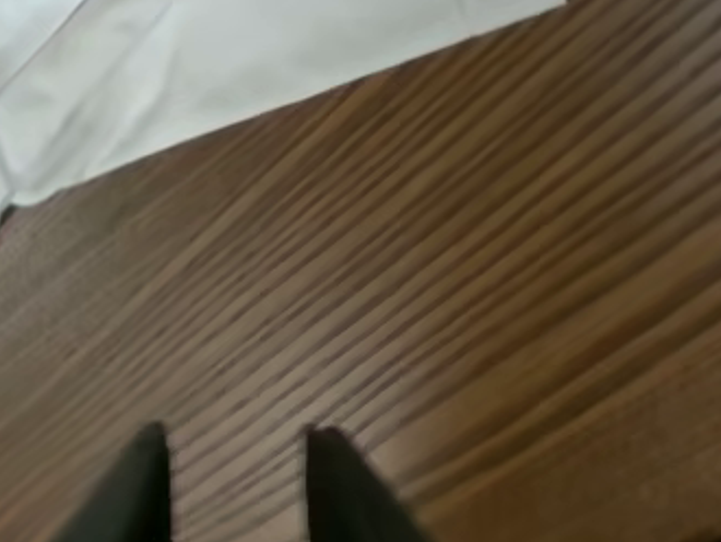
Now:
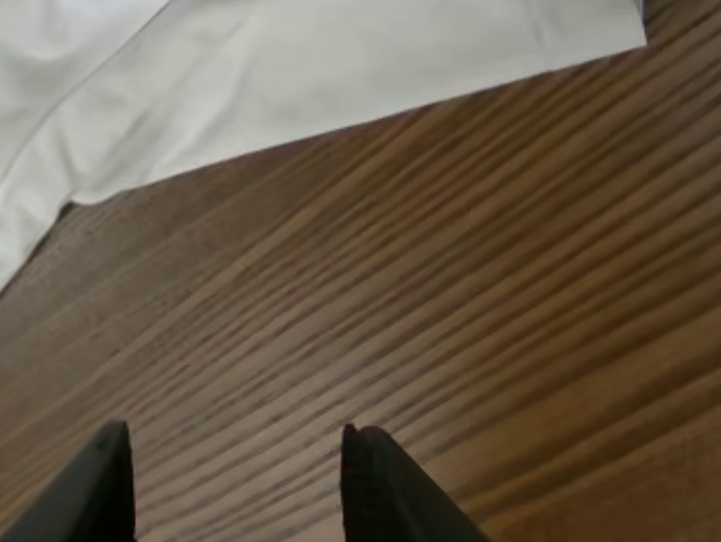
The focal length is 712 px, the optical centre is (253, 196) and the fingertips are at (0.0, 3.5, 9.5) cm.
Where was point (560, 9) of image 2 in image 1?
out of view
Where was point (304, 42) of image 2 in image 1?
[229, 25]
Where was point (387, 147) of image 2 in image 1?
[323, 124]
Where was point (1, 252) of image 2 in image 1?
out of view
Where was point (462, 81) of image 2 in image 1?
[388, 53]
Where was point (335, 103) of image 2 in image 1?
[266, 84]
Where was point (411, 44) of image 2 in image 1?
[335, 18]
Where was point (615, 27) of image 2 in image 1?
out of view
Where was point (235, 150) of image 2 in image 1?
[171, 139]
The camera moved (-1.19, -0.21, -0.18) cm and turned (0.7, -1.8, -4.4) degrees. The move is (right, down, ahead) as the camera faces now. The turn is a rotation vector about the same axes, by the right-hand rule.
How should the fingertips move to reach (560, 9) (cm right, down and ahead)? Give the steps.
Same point in image 1: out of view, so can't triangulate
Depth by eye ≈ 18.9 cm
Right of the camera = (x - centre x) × depth / focal length = (560 - 253) × 18.9 / 712 = 8.1 cm
Down from the camera = (y - centre y) × depth / focal length = (9 - 196) × 18.9 / 712 = -5.0 cm
Offset = (right, down, depth) - fingertips = (8.1, -5.0, 18.9) - (0.0, 3.5, 9.5) = (8.1, -8.5, 9.4) cm
If I closed now, would that point be between the fingertips? no
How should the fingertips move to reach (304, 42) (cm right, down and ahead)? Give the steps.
Same point in image 1: (229, 25)
Lens distortion: small
Corrected for the turn = (229, 25) rotated by (-0.7, 1.8, 4.4) degrees = (264, 34)
Disparity in x = 264 - 304 = -40 px
Pixels from centre = 264 - 253 = 11 px
Depth = (focal length × move right - pixels from centre × move ahead) / disparity = (712 × (-1.19) - 11 × (-0.18)) / (-40) = (-847.28 - (-1.98)) / (-40) = -845.3 / (-40) = 21.1 cm
Right of the camera = (x - centre x) × depth / focal length = (304 - 253) × 21.1 / 712 = 1.5 cm
Down from the camera = (y - centre y) × depth / focal length = (42 - 196) × 21.1 / 712 = -4.6 cm
Offset = (right, down, depth) - fingertips = (1.5, -4.6, 21.1) - (0.0, 3.5, 9.5) = (1.5, -8.1, 11.6) cm
If I closed now, would that point be between the fingertips? no
